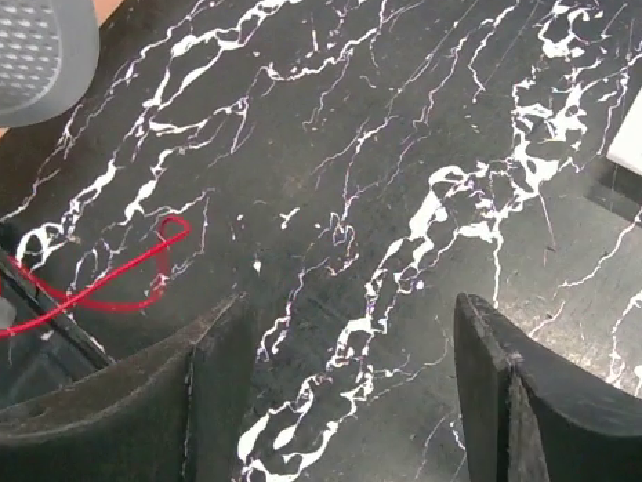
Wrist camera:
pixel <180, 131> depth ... 41.0 cm
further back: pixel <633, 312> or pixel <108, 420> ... pixel <633, 312>
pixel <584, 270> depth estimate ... 31.0 cm
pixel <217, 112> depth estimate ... 40.7 cm
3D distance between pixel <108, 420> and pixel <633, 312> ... 29.1 cm
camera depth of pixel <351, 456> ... 31.4 cm
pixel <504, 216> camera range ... 33.1 cm
